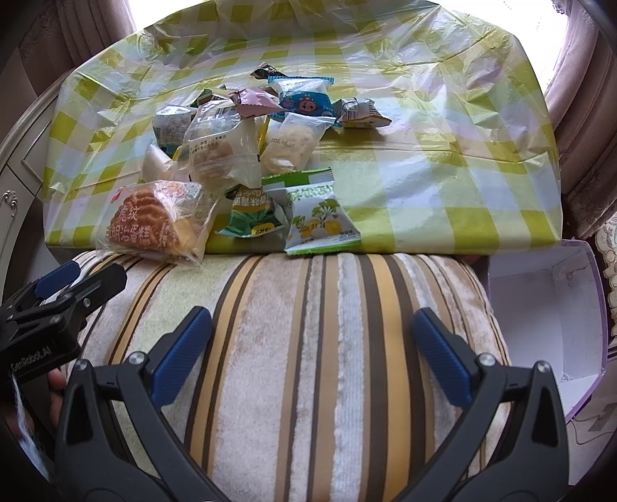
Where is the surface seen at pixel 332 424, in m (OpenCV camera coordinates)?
(0.009, 0.077, 0.078)

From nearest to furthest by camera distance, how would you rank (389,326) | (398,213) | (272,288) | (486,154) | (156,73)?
(389,326) < (272,288) < (398,213) < (486,154) < (156,73)

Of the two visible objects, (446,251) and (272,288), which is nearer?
(272,288)

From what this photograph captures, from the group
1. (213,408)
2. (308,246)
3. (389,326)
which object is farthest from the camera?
(308,246)

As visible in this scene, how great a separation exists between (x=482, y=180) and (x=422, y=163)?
0.076 m

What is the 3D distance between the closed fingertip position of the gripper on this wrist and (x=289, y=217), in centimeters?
6.6

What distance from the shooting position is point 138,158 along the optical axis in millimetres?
251

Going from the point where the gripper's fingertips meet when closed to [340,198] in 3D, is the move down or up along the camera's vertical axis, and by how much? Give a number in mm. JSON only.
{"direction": "up", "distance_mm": 73}

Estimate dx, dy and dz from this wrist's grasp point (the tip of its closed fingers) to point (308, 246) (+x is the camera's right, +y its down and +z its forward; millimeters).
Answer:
(-4, -33, 32)

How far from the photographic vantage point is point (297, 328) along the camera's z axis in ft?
0.358

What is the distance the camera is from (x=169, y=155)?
22.8 cm

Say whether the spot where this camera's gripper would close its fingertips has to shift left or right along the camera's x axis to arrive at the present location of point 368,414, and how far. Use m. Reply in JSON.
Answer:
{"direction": "right", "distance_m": 0.023}

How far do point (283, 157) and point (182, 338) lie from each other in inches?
6.36

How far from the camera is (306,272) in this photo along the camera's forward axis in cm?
14.0

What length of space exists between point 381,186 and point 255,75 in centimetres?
25.9

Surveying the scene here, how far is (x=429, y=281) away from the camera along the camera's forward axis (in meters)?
0.133

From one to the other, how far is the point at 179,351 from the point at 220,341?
32 millimetres

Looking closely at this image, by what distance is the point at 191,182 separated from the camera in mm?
171

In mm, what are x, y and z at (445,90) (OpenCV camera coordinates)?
(215, -243, 280)

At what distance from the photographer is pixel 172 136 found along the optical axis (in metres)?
0.224

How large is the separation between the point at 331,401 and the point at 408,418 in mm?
36

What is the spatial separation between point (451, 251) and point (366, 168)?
10.9 centimetres

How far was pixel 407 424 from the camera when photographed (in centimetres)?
7.5

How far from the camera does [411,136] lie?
236mm

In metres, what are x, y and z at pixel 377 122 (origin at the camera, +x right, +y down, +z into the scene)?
(0.072, -0.132, 0.233)

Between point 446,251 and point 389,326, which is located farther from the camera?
point 446,251
